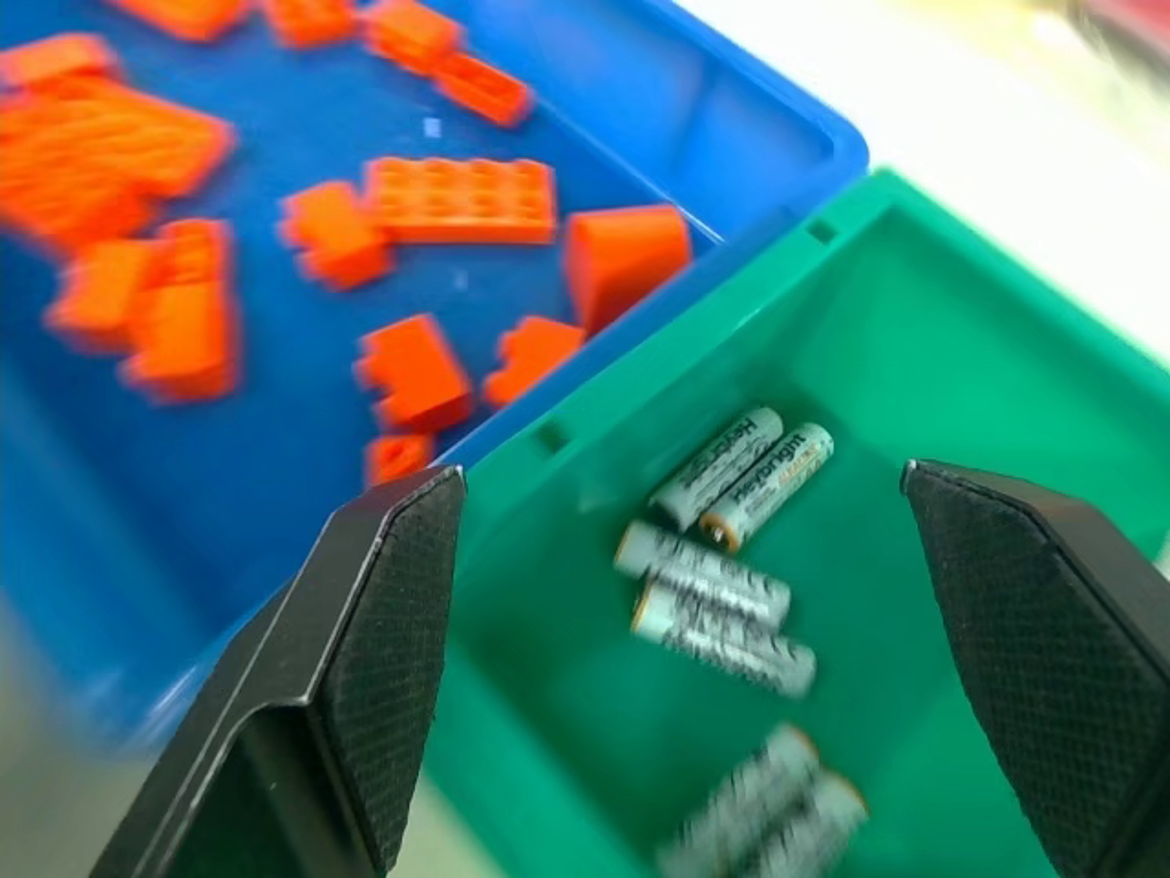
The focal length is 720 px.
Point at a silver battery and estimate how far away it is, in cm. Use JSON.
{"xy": [801, 452], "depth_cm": 21.6}
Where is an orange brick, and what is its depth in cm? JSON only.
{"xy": [432, 200], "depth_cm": 24.0}
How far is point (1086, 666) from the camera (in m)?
0.064
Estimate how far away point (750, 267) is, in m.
0.165
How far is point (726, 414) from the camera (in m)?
0.214
